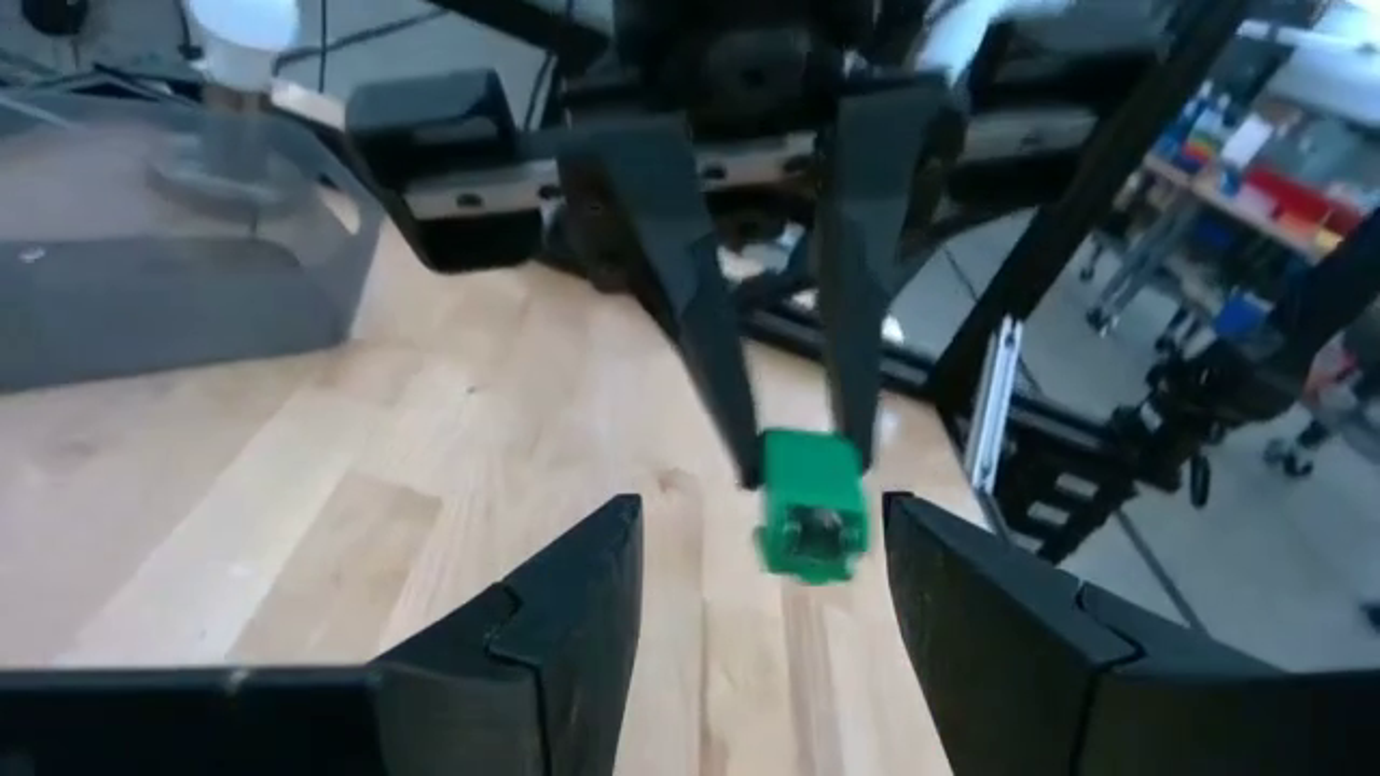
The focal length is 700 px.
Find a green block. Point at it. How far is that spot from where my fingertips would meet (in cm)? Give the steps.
Where the fingertips would meet: at (760, 516), depth ~ 11.0 cm
Green block: at (811, 535), depth ~ 11.7 cm
Forward = object depth - fingertip depth = 11.7 - 11.0 = 0.7 cm
Right of the fingertips ~ 0.9 cm
Down from the fingertips ~ 0.5 cm
Straight-line distance = sqrt(forward**2 + right**2 + down**2) = sqrt(0.7**2 + 0.9**2 + 0.5**2) = 1.2 cm
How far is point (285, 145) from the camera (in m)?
0.442
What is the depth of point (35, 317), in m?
0.288
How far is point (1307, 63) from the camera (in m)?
3.815
